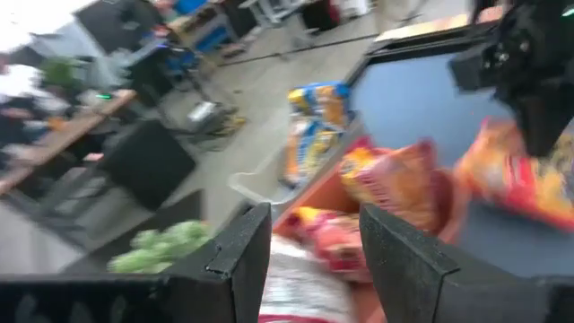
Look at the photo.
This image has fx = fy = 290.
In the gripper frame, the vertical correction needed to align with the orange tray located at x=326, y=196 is 10.3 centimeters down.
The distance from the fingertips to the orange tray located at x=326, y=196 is 24.9 centimeters.
